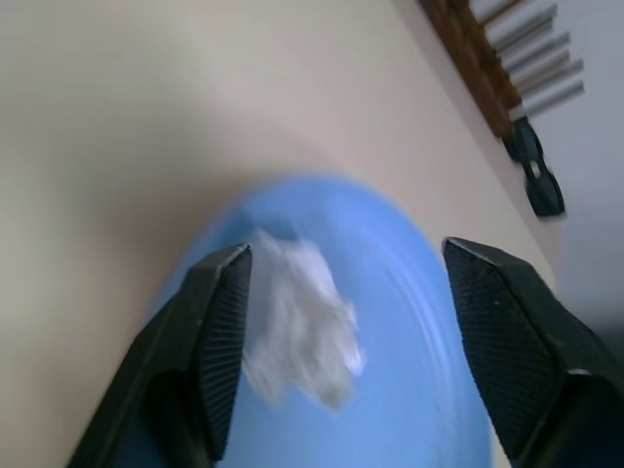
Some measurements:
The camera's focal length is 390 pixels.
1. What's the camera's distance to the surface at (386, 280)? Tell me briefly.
Its depth is about 22.0 cm.
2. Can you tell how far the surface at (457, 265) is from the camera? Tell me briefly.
Its depth is about 9.5 cm.
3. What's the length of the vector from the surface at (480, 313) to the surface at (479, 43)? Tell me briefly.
Looks like 48.2 cm.
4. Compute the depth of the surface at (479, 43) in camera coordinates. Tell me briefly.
Depth: 45.8 cm.
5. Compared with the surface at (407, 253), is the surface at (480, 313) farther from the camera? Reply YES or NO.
NO
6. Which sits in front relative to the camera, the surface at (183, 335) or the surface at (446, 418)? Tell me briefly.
That would be the surface at (183, 335).
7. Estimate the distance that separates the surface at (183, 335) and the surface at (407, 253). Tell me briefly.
It comes to 18.7 cm.
